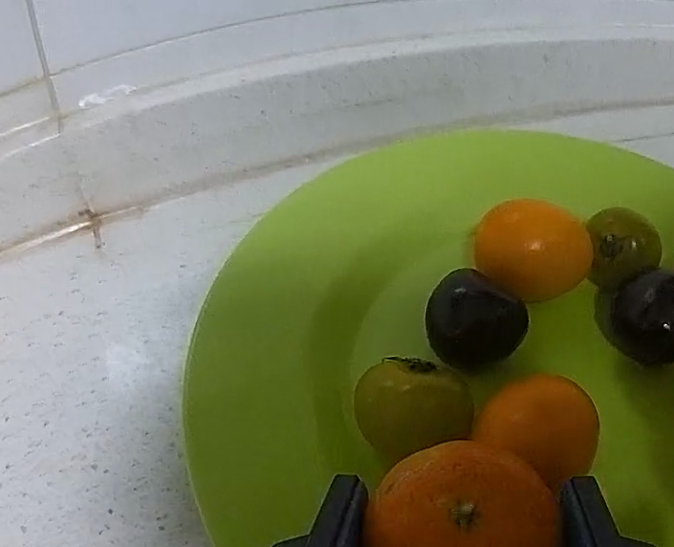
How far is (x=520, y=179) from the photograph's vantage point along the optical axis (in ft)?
0.704

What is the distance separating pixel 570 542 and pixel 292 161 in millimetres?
194

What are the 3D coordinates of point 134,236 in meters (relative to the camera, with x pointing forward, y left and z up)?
(0.226, 0.082, 0.016)

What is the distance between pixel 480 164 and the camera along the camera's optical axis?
8.55 inches

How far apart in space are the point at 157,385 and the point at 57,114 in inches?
4.64

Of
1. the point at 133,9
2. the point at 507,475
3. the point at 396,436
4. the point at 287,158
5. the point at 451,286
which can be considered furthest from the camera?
the point at 287,158

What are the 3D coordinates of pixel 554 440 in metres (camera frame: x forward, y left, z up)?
(0.121, -0.048, -0.037)

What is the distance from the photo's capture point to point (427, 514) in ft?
0.298

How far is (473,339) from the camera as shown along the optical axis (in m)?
0.154

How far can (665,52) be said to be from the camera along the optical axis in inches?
10.48

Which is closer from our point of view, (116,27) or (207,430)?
(207,430)

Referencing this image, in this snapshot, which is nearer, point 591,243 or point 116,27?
point 591,243

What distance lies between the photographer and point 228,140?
23.3 cm

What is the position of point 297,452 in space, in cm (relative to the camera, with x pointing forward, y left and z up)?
(14.2, 1.1, -4.4)

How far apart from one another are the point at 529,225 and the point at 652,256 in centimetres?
4.7

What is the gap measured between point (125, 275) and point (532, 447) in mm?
157

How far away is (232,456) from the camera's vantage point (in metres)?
0.138

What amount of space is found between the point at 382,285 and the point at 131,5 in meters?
0.141

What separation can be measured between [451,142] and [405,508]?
16.0 cm

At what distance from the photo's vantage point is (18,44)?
7.37 inches

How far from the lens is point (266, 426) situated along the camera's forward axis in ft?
0.477

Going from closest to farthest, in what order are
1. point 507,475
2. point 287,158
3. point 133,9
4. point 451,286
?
point 507,475 → point 451,286 → point 133,9 → point 287,158

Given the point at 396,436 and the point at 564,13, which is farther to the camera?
the point at 564,13
